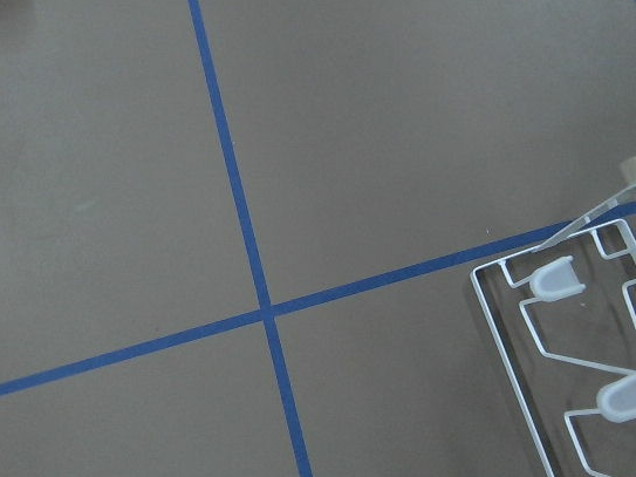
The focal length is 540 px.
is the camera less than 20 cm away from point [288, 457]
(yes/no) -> No
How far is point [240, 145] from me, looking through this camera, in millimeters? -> 509 mm
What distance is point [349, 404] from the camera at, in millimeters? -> 448 mm
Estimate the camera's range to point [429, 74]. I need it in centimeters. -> 50.4 cm
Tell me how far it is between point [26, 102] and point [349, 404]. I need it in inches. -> 17.0 in
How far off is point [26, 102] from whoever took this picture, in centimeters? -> 54.3 cm
